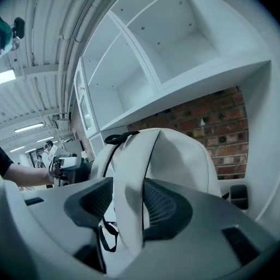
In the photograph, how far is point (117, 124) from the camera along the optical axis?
1.429 ft

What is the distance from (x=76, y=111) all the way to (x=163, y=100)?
8.658ft

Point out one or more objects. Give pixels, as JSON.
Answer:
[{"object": "dark little box", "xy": [238, 196]}]

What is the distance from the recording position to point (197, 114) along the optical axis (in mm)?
387

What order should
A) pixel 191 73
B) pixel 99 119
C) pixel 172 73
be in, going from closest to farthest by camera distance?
pixel 191 73 < pixel 172 73 < pixel 99 119

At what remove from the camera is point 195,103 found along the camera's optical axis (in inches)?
14.74

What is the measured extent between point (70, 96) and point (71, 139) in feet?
6.213

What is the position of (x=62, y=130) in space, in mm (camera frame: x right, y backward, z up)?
(-3475, -2743, 448)

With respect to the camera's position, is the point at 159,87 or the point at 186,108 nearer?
the point at 159,87

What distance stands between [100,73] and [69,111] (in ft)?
9.783

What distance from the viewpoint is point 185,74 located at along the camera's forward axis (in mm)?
138

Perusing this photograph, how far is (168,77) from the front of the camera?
23.8cm

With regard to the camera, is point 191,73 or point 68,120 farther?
point 68,120

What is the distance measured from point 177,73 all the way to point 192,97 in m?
0.154

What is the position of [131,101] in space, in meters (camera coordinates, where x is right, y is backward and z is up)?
(-0.056, -0.545, 0.272)

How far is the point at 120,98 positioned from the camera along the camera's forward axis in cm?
60.3

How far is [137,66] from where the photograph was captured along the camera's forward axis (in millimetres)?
407

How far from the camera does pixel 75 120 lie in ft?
7.296
